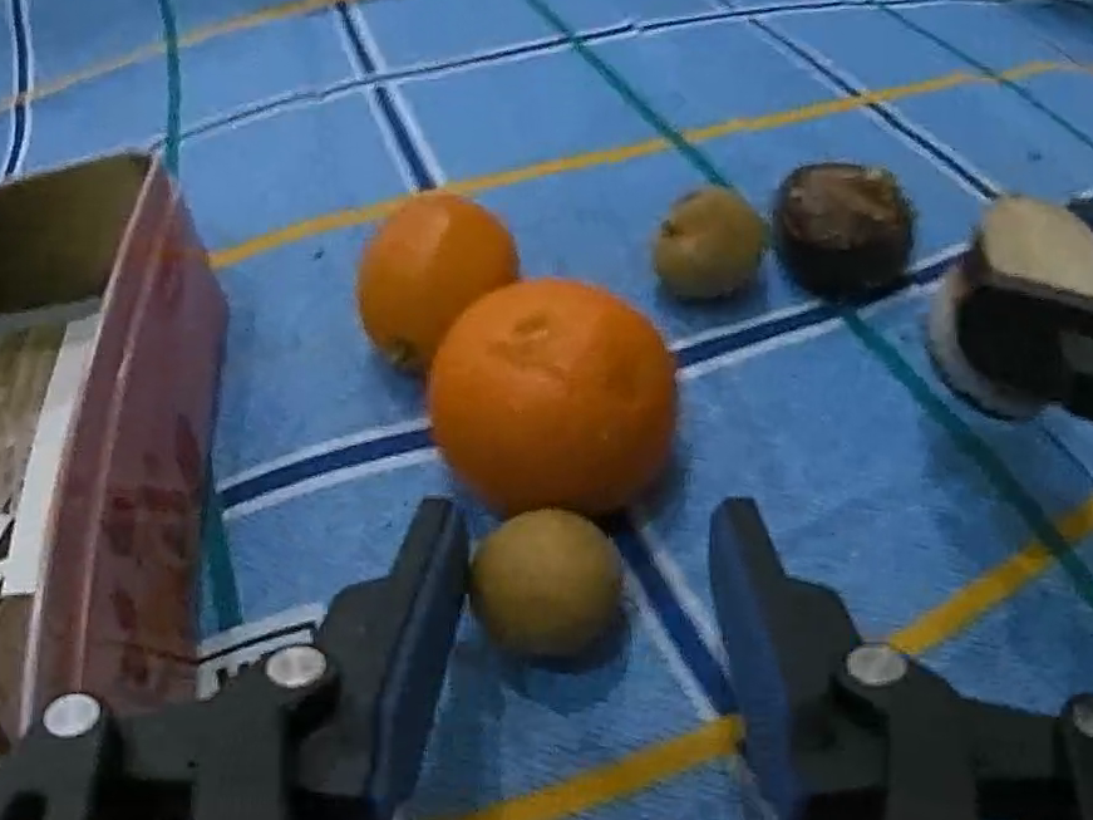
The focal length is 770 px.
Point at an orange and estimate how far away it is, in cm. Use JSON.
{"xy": [549, 383], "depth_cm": 12.8}
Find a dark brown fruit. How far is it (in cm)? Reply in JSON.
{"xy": [842, 220], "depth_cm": 18.0}
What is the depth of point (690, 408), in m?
0.165
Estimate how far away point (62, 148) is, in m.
0.248
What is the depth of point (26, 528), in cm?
13.7
